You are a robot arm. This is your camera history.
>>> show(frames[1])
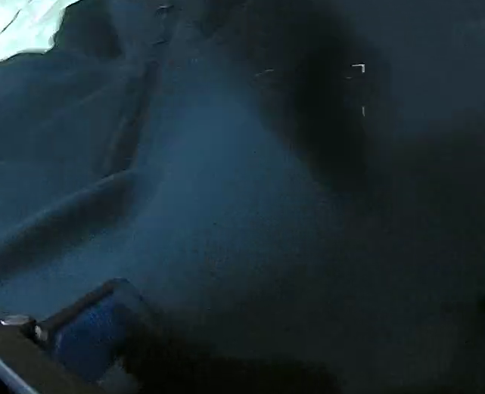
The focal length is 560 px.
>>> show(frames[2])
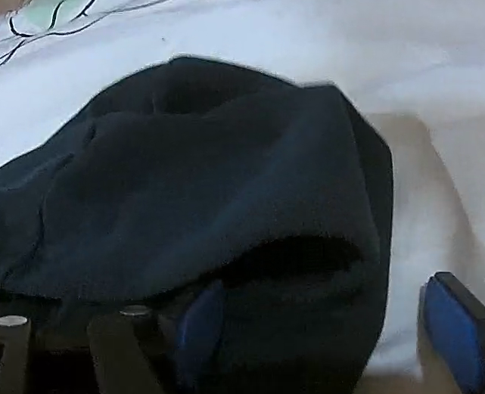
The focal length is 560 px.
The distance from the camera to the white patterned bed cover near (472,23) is 9.1 inches.
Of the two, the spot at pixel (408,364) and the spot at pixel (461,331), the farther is the spot at pixel (408,364).
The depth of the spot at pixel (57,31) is 17.6 inches.
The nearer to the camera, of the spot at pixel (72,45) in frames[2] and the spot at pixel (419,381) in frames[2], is the spot at pixel (419,381) in frames[2].
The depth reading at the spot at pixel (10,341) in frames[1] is 3.4 inches.
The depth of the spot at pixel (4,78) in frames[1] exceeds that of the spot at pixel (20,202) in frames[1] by 3.4 inches.
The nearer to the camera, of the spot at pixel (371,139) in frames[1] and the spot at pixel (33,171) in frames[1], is the spot at pixel (371,139) in frames[1].
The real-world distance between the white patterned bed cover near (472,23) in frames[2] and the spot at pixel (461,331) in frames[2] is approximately 7.1 inches.
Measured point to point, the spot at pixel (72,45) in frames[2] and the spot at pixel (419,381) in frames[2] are 13.4 inches apart.
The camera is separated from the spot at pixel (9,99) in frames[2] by 13.4 inches.
